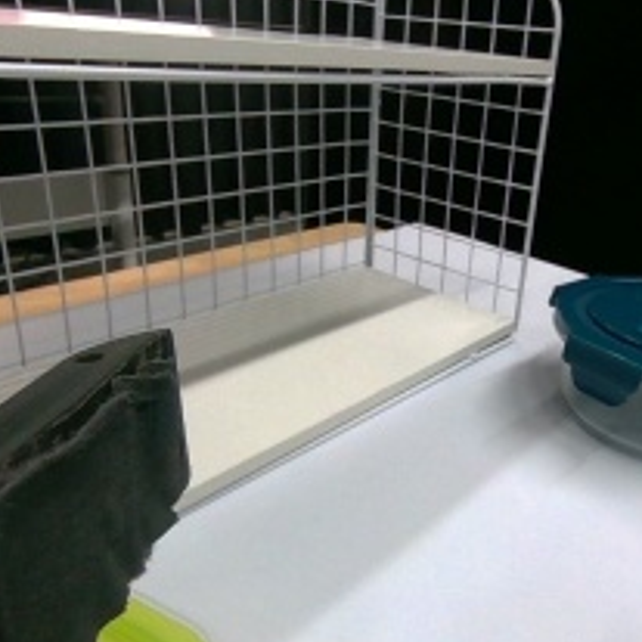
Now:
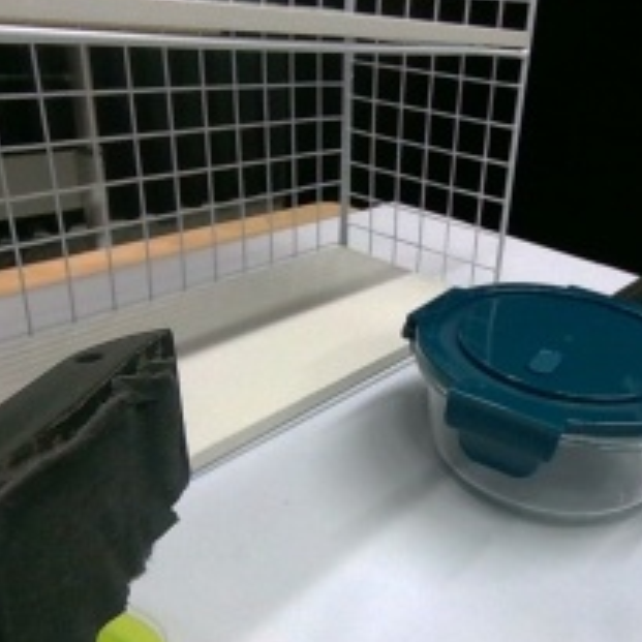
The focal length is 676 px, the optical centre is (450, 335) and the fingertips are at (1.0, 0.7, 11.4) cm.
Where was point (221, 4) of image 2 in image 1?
[257, 41]
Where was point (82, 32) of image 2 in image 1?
[128, 69]
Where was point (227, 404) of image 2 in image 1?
[263, 418]
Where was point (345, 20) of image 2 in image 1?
[374, 52]
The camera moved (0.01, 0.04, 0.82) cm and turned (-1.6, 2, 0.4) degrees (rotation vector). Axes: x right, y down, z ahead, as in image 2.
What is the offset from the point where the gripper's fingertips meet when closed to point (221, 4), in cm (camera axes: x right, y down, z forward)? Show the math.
Same point in image 1: (257, 41)
Lens distortion: small
With the camera's turn undone = (257, 41) rotated by (1.6, -2, -0.4) degrees = (226, 16)
Parallax in y = 16 - 4 = 12 px
Pixels from centre = 16 - 335 = -319 px
Depth = (focal length * move down - pixels from centre * move ahead) / parallax = (676 * 0.04 - (-319) * 0.82) / 12 = (27.04 - (-261.58)) / 12 = 288.62 / 12 = 24.1 cm
Right of the camera = (x - centre x) * depth / focal length = (221 - 450) * 24.1 / 676 = -8.2 cm
Down from the camera = (y - centre y) * depth / focal length = (4 - 335) * 24.1 / 676 = -11.8 cm
Offset = (right, down, depth) - fingertips = (-8.2, -11.8, 24.1) - (1.0, 0.7, 11.4) = (-9.2, -12.5, 12.7) cm
Between the fingers? no
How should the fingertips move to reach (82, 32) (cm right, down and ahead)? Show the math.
Same point in image 1: (128, 69)
Lens distortion: small, but the shift is too small to rely on once the turn is undone
Depth ≈ 20.9 cm
Right of the camera ≈ -11.5 cm
Down from the camera ≈ -9.5 cm
Offset = (right, down, depth) - fingertips = (-11.5, -9.5, 20.9) - (1.0, 0.7, 11.4) = (-12.5, -10.2, 9.5) cm
Between the fingers? no
